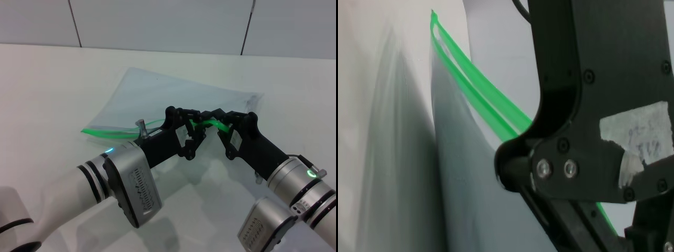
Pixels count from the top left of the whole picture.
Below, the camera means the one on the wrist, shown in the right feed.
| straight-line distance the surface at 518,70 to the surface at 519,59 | 2.0 centimetres |
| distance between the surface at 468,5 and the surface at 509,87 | 19.0 centimetres |
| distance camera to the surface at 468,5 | 74.8 centimetres |
